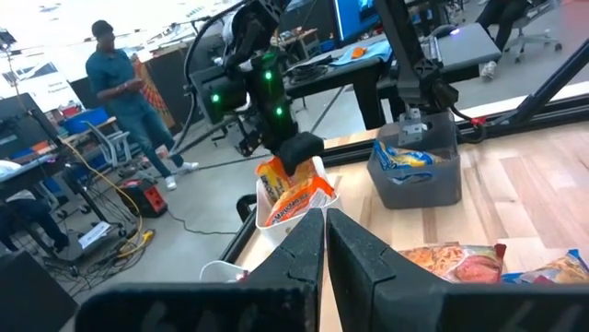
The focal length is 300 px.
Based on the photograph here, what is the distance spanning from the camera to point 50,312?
1927 millimetres

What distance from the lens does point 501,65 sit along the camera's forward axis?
3.170 metres

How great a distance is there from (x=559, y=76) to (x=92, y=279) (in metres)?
3.020

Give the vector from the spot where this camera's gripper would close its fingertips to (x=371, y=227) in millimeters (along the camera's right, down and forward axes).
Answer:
(108, 74, 367)

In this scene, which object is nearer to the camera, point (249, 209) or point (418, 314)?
point (418, 314)

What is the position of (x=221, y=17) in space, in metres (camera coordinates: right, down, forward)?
(-0.105, -0.209, 0.411)

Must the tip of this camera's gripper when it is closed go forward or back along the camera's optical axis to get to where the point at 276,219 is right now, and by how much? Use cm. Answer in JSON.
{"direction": "forward", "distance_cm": 34.0}

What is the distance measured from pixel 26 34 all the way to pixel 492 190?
5.442 m

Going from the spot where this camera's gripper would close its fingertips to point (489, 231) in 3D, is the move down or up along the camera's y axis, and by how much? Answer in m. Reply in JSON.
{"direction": "down", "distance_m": 0.062}

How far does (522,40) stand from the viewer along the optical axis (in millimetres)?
3273

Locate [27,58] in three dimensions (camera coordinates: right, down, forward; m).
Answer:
(-3.543, -1.443, 3.874)

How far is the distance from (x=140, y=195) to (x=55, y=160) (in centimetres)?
75.9

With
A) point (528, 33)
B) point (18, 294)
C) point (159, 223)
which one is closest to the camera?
point (18, 294)

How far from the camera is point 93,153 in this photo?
359.0 cm

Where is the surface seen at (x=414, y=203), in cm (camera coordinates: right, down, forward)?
(18.5, 5.4, 46.9)

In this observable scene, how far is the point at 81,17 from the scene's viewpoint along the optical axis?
430.6 cm

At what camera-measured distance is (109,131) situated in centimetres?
389.2

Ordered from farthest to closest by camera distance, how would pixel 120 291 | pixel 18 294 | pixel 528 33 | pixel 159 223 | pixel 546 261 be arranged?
pixel 528 33 > pixel 159 223 > pixel 18 294 > pixel 546 261 > pixel 120 291

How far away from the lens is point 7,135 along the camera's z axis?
7.826ft

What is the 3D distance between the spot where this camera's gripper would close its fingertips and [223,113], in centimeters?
34.9

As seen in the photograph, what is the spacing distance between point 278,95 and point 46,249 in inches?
127.48

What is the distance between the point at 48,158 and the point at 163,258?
4.569ft

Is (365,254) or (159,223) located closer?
(365,254)

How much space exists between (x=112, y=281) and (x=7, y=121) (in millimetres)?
1542

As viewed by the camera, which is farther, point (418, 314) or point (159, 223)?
point (159, 223)

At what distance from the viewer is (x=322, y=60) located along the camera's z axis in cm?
116.4

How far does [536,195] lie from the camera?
40.9 cm
